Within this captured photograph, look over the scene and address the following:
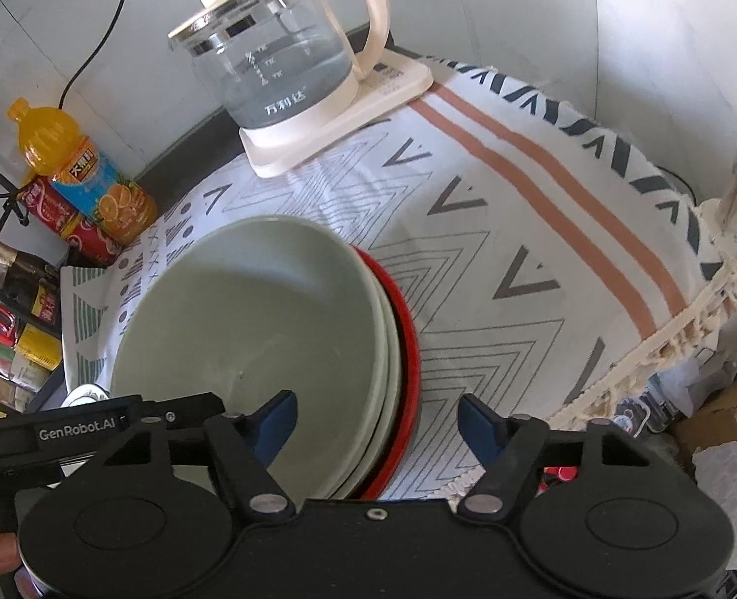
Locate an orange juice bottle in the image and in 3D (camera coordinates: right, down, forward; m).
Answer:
[87, 178], at (-0.369, -0.162, 0.355)

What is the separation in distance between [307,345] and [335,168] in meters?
0.228

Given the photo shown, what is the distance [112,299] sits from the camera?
1.368ft

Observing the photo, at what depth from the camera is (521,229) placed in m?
0.252

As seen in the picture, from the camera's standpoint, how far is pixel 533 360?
0.210 meters

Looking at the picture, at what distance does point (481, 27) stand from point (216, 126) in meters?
0.510

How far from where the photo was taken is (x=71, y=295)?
386 millimetres

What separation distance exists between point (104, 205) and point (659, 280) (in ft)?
1.996

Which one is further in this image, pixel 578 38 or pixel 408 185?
pixel 578 38

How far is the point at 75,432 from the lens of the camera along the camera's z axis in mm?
110

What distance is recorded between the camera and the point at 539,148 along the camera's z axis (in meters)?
0.274

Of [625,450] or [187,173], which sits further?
[187,173]

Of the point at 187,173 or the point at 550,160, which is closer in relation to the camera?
the point at 550,160

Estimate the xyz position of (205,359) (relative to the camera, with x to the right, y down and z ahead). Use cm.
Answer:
(-9.6, 3.5, 19.9)

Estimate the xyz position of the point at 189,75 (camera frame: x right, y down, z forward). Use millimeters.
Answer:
(-258, -322, 408)

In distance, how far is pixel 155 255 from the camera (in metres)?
0.417

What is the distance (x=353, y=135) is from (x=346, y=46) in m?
0.107

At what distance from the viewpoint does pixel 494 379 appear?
0.214m
